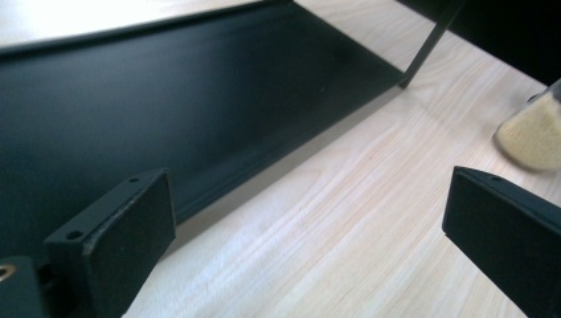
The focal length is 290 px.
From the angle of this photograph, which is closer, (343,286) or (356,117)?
(343,286)

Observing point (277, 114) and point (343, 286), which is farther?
point (277, 114)

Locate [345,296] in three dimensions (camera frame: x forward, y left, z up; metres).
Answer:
(0.163, -0.037, -0.078)

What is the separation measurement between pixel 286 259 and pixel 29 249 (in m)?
0.120

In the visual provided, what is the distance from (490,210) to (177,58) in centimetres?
24.1

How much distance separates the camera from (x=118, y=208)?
0.067m

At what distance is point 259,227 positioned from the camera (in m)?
0.175

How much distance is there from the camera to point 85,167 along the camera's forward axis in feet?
0.542

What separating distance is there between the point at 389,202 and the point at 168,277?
0.498 ft

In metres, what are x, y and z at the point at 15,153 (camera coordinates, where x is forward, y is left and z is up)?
(0.161, 0.150, 0.004)

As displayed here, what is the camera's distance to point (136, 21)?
0.271 m

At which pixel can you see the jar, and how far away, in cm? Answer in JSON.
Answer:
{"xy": [533, 130], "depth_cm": 26.3}

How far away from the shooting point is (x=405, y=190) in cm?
21.7

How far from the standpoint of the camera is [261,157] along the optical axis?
0.200m

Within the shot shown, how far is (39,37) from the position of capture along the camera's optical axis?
0.227 meters

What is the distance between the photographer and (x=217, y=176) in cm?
18.2

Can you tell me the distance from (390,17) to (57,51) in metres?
0.409
